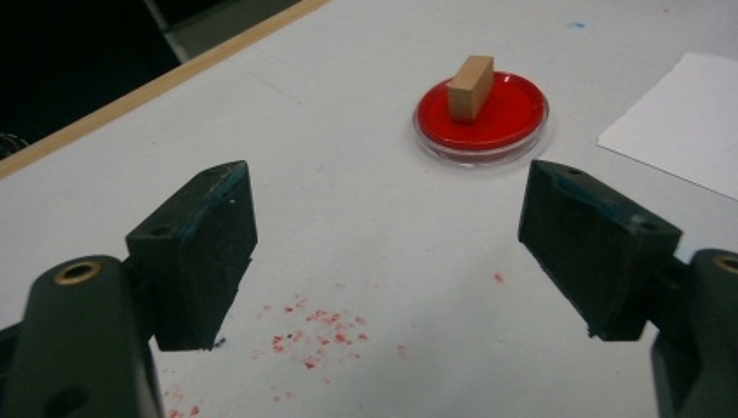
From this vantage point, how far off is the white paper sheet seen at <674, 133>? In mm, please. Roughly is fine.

201

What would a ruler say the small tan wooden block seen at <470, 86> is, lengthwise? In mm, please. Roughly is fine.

40

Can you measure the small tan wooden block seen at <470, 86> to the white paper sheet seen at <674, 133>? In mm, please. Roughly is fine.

112

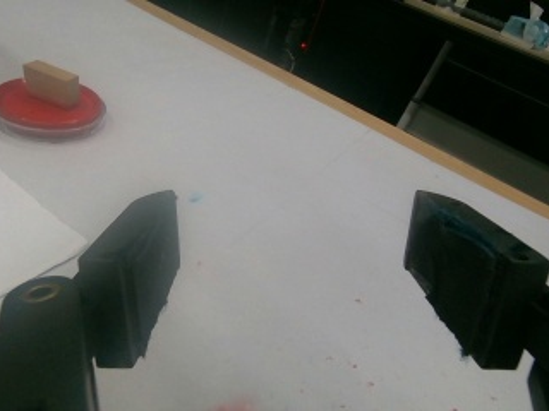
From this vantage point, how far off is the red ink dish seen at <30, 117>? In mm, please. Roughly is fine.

261

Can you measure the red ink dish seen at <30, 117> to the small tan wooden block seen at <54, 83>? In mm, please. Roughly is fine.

31

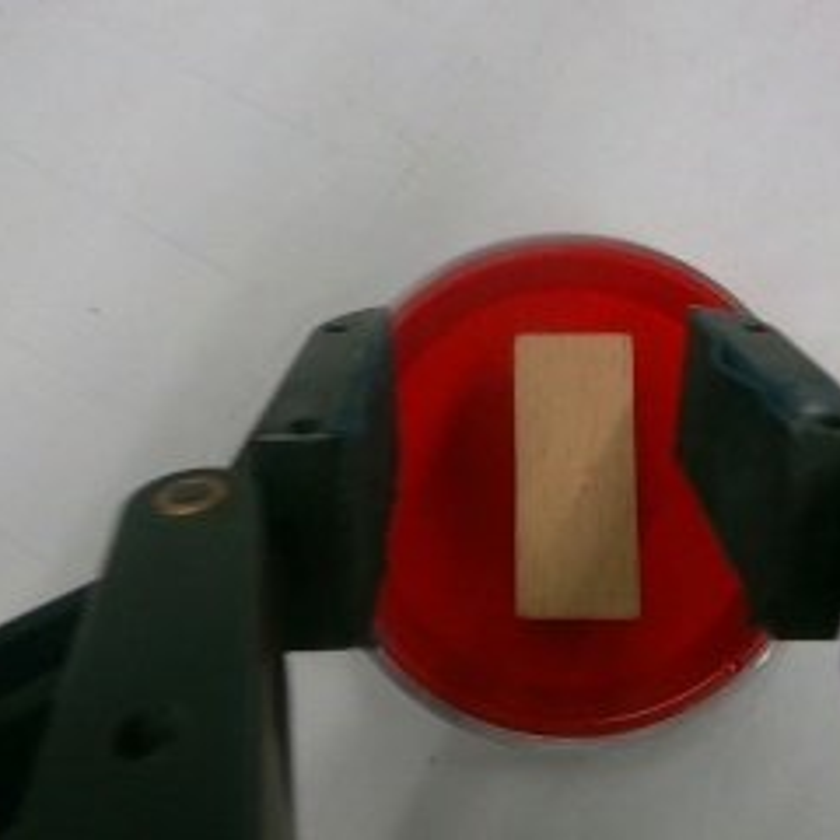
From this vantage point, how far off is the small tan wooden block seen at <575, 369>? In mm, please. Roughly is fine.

88

